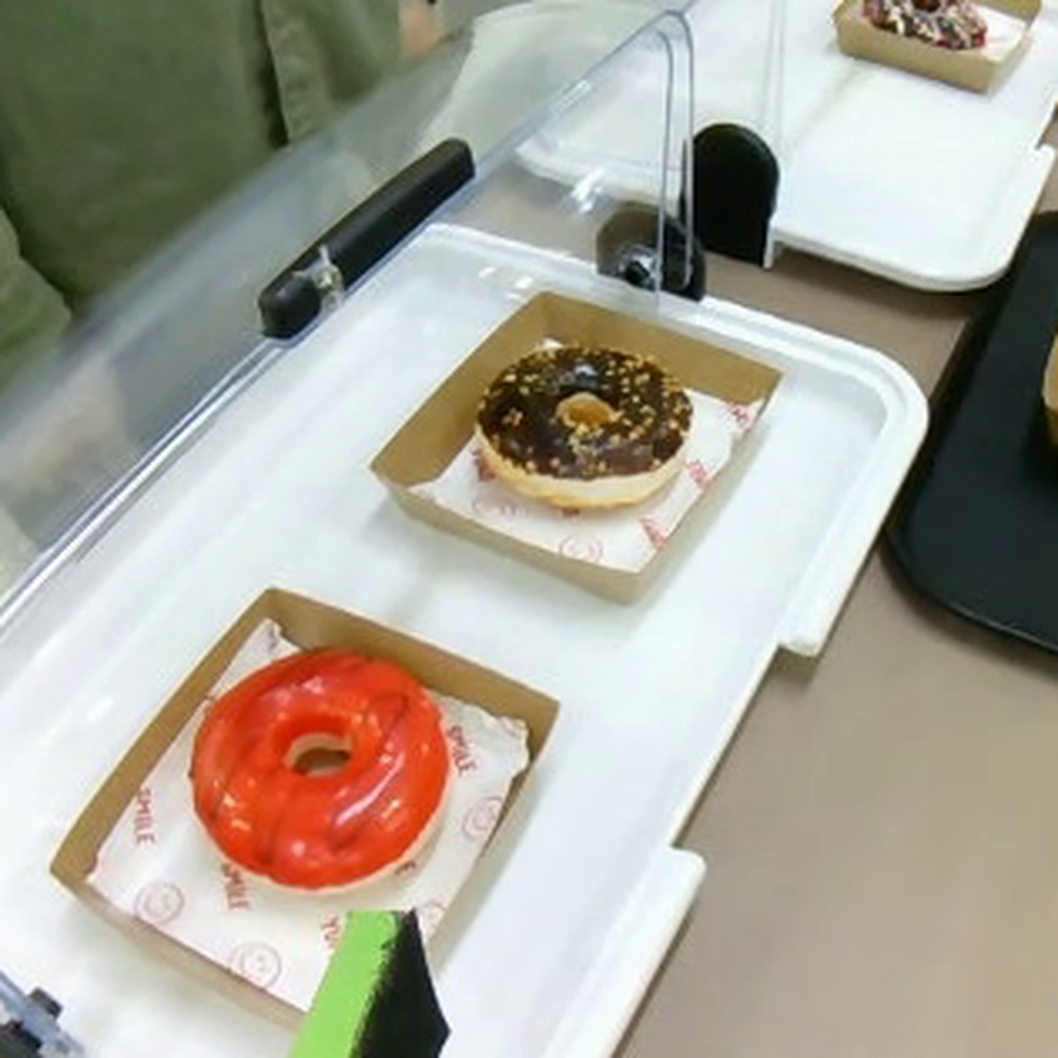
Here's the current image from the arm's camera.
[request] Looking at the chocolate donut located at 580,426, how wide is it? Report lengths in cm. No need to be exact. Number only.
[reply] 9
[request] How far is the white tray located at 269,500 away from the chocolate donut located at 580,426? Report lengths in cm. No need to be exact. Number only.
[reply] 15
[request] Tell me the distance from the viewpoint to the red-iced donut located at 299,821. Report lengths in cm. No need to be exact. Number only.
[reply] 39
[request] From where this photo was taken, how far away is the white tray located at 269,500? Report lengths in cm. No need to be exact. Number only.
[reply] 52
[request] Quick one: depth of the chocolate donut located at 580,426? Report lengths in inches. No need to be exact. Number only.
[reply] 20
